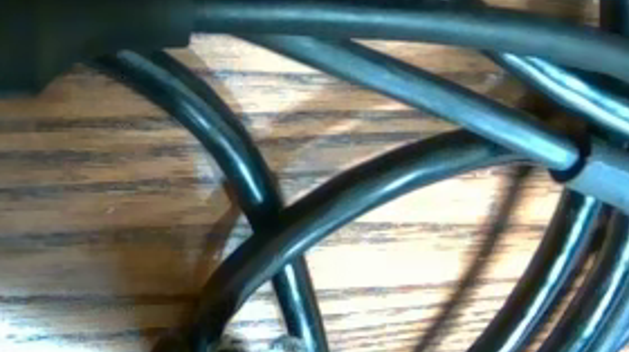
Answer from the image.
Seen from the camera, the spot at x=57, y=225 lies at a depth of 82 mm.
The depth offset of the spot at x=295, y=263 relative to the spot at x=335, y=34 is 26 mm.
Relative to the camera, the spot at x=41, y=108 sits at a depth of 74 mm.
The spot at x=41, y=108 lies at a distance from the spot at x=57, y=225 of about 15 mm.
The spot at x=104, y=306 has a depth from the camera of 91 mm.
Looking through the camera, the spot at x=362, y=209 is about 91 mm away.
The depth of the spot at x=30, y=274 is 84 mm.
